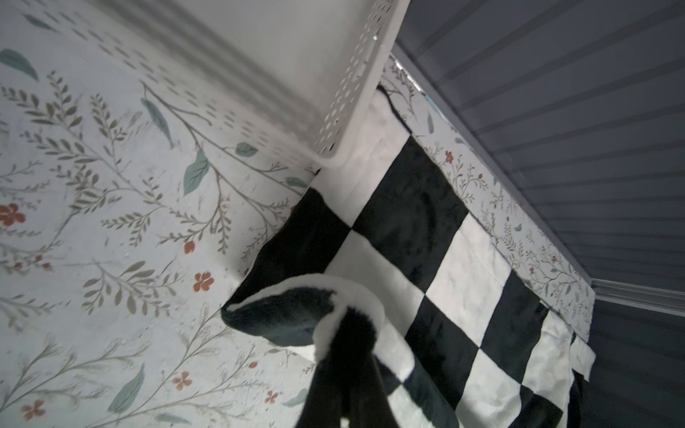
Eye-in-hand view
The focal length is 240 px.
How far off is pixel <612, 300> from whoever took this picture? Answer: 61.0 centimeters
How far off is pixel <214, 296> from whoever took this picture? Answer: 21.8 centimeters
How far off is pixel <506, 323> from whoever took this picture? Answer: 40.5 centimeters
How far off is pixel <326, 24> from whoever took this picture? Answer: 27.2 centimeters
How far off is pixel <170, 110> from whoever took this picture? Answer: 20.5 centimeters
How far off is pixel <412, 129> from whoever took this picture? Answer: 33.6 centimeters
